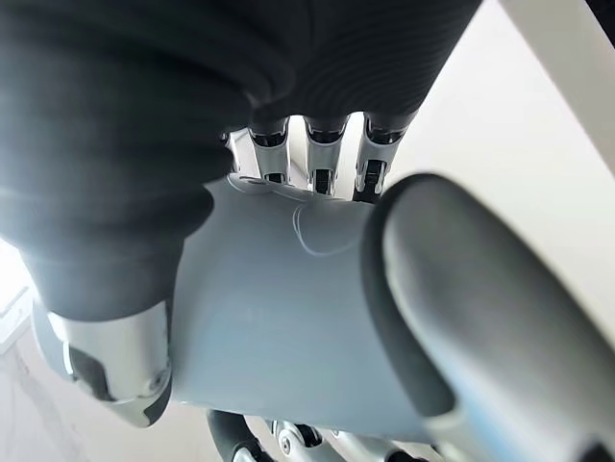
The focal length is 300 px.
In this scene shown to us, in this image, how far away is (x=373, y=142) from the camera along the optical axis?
0.441 feet

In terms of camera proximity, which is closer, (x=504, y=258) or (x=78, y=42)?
(x=78, y=42)

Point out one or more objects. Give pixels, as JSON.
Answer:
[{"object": "mug", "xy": [280, 337]}]

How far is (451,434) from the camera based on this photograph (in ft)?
0.29

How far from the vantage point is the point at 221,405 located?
0.334 feet

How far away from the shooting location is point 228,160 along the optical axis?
66mm

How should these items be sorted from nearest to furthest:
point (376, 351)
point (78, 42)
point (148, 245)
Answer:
point (78, 42) < point (148, 245) < point (376, 351)

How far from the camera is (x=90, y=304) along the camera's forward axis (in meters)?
0.07

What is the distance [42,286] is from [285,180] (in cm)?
11.8

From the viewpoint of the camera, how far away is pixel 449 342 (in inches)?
3.55

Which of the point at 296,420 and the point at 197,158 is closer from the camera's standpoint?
the point at 197,158

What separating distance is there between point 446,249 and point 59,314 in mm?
106

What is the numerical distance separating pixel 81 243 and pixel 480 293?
0.345 ft

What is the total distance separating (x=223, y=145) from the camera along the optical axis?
0.06 metres

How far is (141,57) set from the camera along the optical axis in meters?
0.05

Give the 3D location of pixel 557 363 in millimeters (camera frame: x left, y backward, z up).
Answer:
(-77, -87, -33)

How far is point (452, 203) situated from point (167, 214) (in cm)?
9.6

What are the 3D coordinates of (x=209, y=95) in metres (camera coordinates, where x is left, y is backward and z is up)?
(0.015, -0.053, 0.027)
